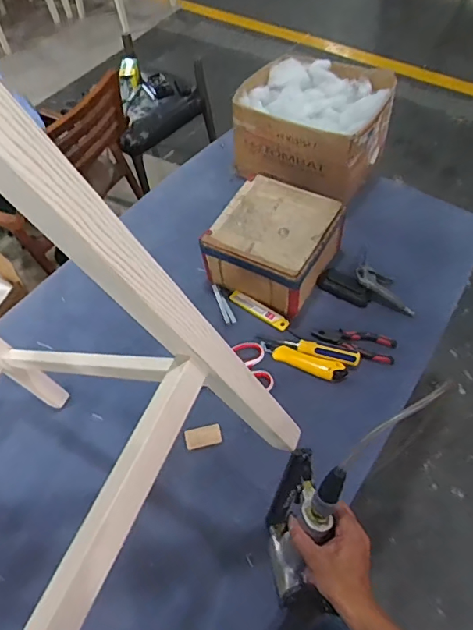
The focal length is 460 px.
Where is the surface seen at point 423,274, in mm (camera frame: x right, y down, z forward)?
(440, -96, 1085)

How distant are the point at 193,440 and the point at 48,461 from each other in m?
0.256

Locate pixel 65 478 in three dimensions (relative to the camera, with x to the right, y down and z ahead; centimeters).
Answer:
(-29.0, 27.8, 78.4)

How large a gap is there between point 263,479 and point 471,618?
0.951 metres

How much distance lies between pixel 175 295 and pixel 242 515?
476mm

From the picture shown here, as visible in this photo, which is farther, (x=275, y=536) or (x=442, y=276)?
(x=442, y=276)

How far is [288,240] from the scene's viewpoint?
2.922ft

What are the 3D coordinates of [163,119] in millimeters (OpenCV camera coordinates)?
(-306, -819, 1930)

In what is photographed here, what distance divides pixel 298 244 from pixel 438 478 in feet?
3.280

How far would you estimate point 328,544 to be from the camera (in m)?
0.561

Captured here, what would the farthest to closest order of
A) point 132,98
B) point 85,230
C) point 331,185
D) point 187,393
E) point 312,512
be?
point 132,98 > point 331,185 > point 312,512 > point 187,393 > point 85,230

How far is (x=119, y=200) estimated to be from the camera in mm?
2043

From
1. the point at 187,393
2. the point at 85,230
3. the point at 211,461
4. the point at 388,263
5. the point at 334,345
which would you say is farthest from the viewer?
the point at 388,263

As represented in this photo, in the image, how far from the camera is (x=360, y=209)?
1.117 metres

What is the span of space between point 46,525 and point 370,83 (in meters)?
1.104

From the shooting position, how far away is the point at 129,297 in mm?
376

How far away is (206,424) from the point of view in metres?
0.816

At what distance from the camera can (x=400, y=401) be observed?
80.2 centimetres

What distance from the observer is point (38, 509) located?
758 mm

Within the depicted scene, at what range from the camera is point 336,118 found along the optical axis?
0.995m

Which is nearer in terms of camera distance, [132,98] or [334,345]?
[334,345]

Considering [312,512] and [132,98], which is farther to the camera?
[132,98]

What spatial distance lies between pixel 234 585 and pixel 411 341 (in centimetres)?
52.2
